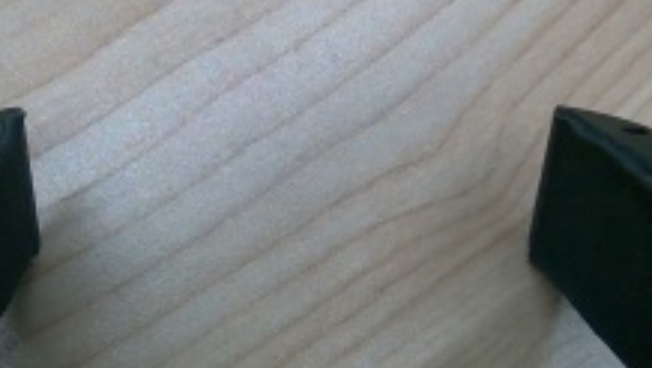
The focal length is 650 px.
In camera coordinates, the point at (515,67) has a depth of 12.0 cm.
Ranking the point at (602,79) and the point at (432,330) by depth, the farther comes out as the point at (602,79).
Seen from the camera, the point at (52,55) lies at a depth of 10.8 cm.
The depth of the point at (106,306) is 9.3 cm.
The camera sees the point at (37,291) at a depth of 9.2 cm.
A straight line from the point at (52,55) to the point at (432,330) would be 7.8 cm long.
